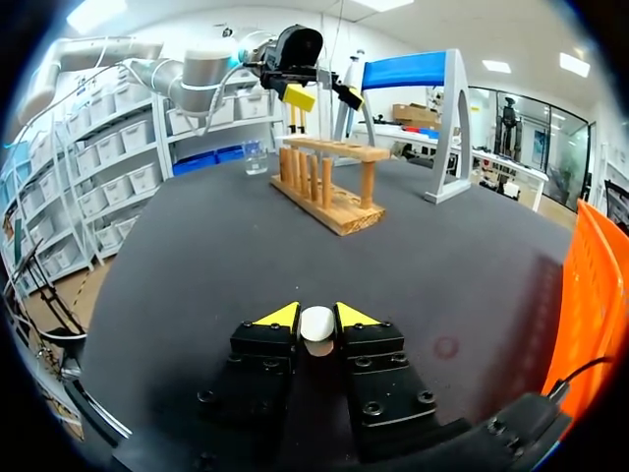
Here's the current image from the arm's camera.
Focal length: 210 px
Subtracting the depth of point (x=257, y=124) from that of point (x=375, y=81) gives -69.8 inches.
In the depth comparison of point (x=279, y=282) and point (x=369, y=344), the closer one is point (x=369, y=344).
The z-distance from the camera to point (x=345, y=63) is 88.4 inches.
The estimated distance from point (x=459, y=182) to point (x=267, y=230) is 14.7 inches.
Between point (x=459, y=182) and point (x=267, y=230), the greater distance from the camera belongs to point (x=459, y=182).
